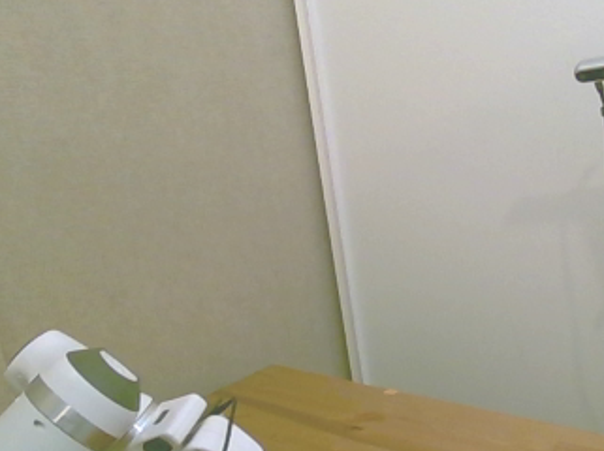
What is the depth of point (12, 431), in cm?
64.8
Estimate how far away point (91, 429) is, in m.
0.661
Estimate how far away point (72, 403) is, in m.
0.654
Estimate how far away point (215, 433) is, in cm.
74.8
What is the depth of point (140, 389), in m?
0.707
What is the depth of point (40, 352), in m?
0.721
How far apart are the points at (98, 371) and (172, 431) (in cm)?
10.1
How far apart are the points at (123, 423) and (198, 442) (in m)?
0.081
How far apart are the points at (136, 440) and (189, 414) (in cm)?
6.0
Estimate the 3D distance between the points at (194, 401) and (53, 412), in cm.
14.8
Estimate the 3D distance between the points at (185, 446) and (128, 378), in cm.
9.5
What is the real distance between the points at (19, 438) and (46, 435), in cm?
2.2
